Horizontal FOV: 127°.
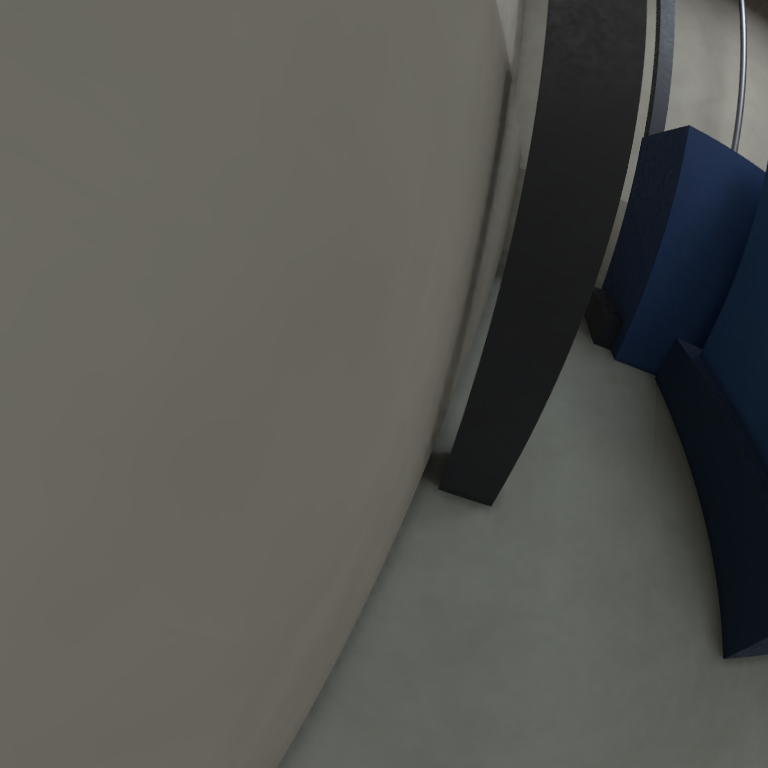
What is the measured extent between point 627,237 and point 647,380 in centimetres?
118.3

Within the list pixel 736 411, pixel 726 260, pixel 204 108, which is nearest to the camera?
pixel 204 108

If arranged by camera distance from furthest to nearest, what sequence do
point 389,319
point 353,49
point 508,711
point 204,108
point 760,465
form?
1. point 760,465
2. point 508,711
3. point 389,319
4. point 353,49
5. point 204,108

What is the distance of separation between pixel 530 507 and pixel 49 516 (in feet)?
4.229

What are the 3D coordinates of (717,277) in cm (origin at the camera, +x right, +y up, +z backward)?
(216.0, 69.0, -141.9)

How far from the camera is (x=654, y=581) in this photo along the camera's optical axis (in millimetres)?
831

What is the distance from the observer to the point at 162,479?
80 mm

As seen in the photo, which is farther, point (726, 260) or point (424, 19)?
point (726, 260)

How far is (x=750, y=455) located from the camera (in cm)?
86.7

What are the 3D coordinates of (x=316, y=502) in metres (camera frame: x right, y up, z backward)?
(-0.043, -0.076, -0.210)

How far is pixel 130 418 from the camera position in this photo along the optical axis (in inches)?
2.58

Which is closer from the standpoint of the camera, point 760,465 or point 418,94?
point 418,94

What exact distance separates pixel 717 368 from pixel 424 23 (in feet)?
7.520

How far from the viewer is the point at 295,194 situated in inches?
3.86

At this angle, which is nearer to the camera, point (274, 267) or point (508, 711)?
point (274, 267)

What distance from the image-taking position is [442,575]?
2.958ft

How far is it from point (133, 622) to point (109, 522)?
0.043m

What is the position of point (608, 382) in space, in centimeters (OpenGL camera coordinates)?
(137.9, 0.9, -182.0)

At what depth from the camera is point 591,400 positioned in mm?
1655

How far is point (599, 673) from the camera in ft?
2.006

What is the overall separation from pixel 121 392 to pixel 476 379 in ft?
2.792

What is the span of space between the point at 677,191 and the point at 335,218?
2.373 meters

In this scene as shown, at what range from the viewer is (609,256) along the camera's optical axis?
10.926 ft
